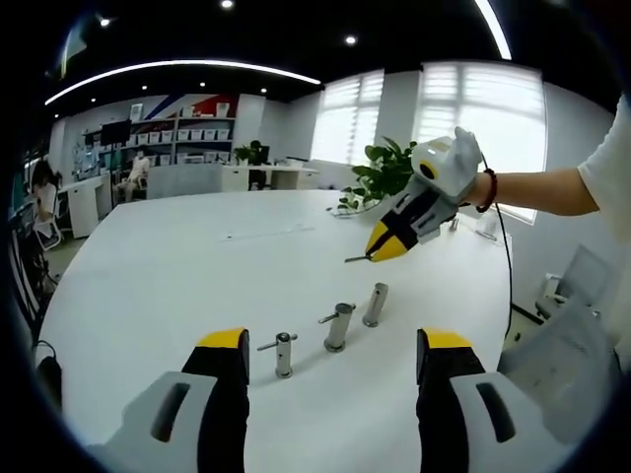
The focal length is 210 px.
Q: Not the pixel distance, the real one: how far is the spot at (340, 402) from the spot at (344, 350)?
A: 7.5 cm
Q: Not the pixel distance, the real one: how far is the spot at (459, 296) from the spot at (317, 251)?
A: 34.0 cm
Q: Not the pixel distance, the real one: how far is the spot at (229, 344) from the spot at (165, 296)?
A: 26.9 cm
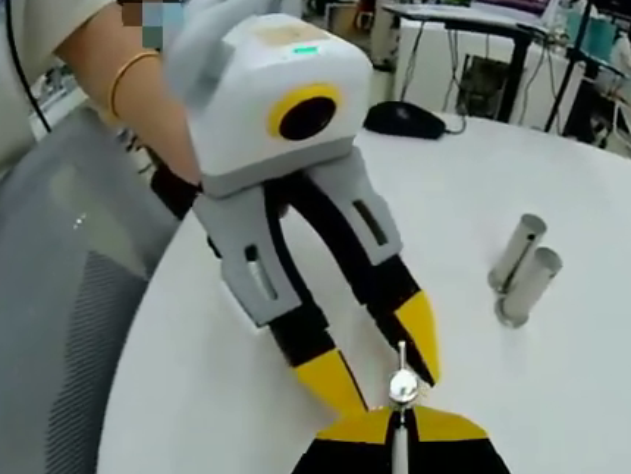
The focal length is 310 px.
Q: Not the pixel distance, the real one: how far is the spot at (191, 214) from the spot at (509, 426)?
A: 32.5 cm
Q: Not the pixel distance, the real one: how far is the spot at (552, 376) from the spot at (420, 66)?
A: 197.4 cm
Q: Not the pixel distance, the real one: how far is the spot at (141, 248) from the spot at (423, 163)?
A: 31.1 cm
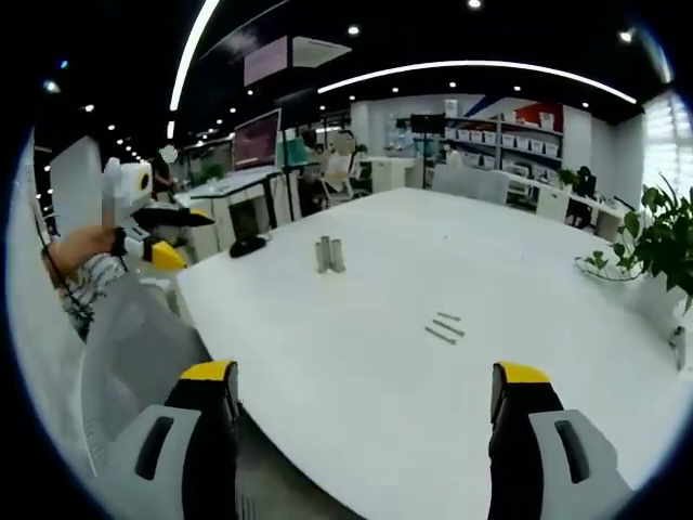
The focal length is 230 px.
Q: Not the pixel distance, the real one: how far is the spot at (452, 345) from the spot at (243, 222)?
A: 255.9 cm
Q: Not the pixel distance, the real one: how far is the spot at (435, 191) from the spot at (518, 297)?
A: 98.0 cm
Q: Not the pixel distance, the real one: how far is the spot at (242, 295) from the spot at (532, 206)?
A: 460.2 cm
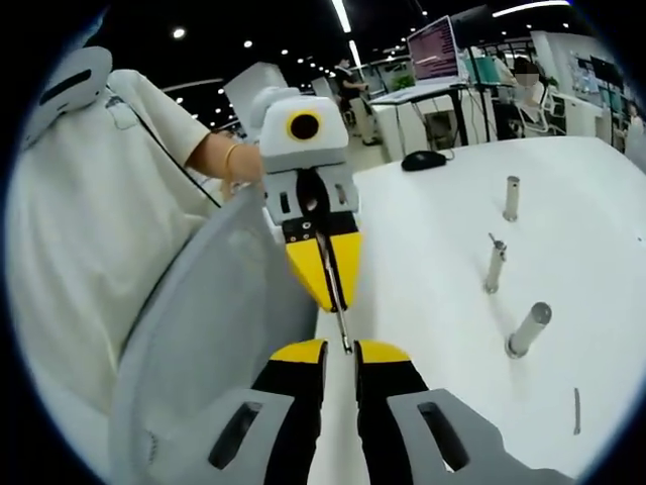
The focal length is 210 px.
Q: Not the pixel distance, the real one: how far is the spot at (247, 359) from the spot at (260, 392)?
A: 19.1 cm
Q: Not the pixel distance, the real one: how far is the spot at (355, 336) from the spot at (358, 124)?
A: 395.4 cm
Q: Not the pixel distance, the real one: how far is the spot at (371, 142) from the spot at (443, 272)?
A: 380.0 cm
